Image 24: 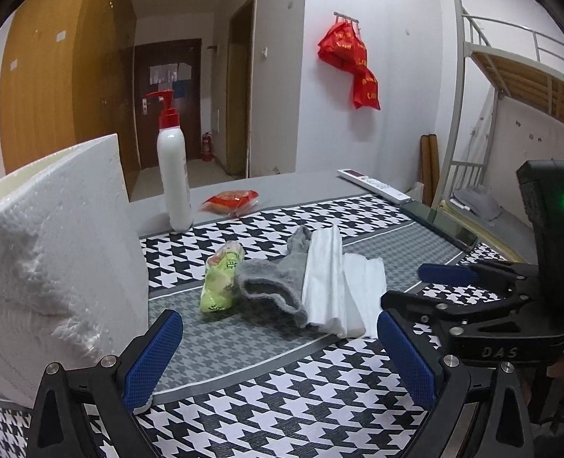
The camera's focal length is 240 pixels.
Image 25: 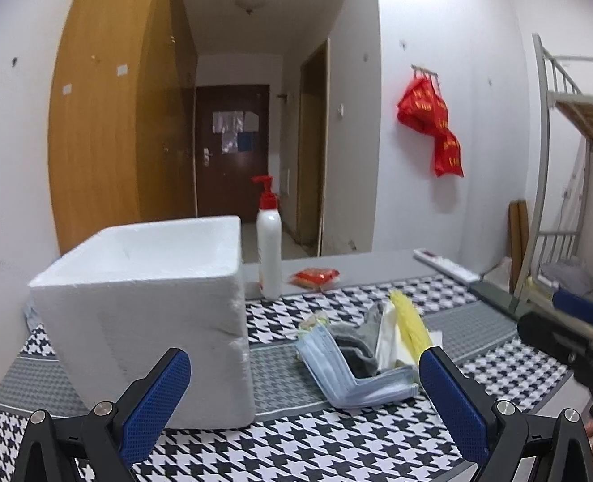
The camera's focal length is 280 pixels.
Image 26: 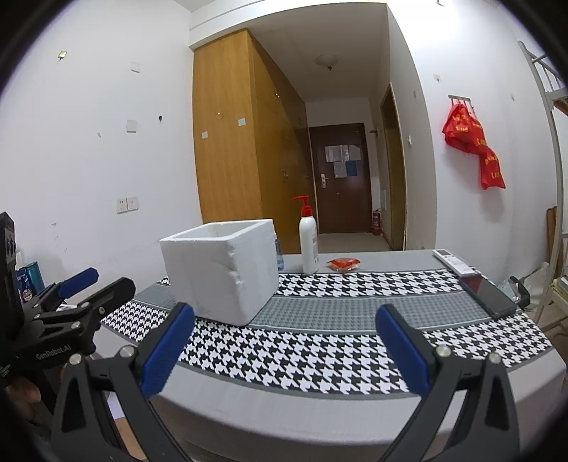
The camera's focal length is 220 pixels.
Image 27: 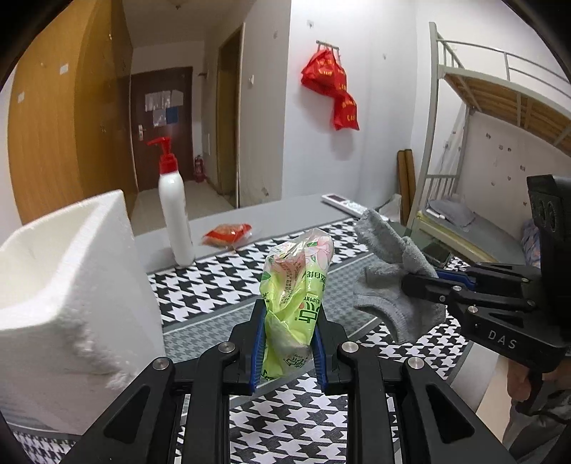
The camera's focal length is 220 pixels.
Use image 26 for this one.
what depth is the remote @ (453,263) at Approximately 43.7 centimetres.
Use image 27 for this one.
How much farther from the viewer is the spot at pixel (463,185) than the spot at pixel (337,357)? The gap is 151.3 centimetres.
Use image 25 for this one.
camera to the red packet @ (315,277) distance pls Close to 49.2 centimetres.
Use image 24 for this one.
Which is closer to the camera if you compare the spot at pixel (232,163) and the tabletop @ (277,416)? Should be the tabletop @ (277,416).
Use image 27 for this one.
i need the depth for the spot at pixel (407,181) Its depth is about 203.7 centimetres.
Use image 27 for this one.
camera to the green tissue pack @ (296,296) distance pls About 10.3 centimetres from the camera.
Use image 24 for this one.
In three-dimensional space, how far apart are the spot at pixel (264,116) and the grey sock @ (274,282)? I'd say 174.0 centimetres.
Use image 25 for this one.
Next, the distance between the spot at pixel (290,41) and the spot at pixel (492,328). Roughly 376.7 centimetres in a straight line.
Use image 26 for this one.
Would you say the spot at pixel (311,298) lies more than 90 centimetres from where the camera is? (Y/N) N.
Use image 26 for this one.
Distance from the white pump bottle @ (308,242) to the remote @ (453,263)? Just about 39.5 centimetres.
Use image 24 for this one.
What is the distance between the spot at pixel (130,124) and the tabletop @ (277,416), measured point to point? They're about 357.4 centimetres apart.
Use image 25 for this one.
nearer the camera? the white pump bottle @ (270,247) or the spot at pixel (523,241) The white pump bottle @ (270,247) sits closer.
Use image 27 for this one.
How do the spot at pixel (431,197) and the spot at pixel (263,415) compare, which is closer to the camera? The spot at pixel (263,415).
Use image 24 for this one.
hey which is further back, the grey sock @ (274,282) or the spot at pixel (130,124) The spot at pixel (130,124) is more distant.
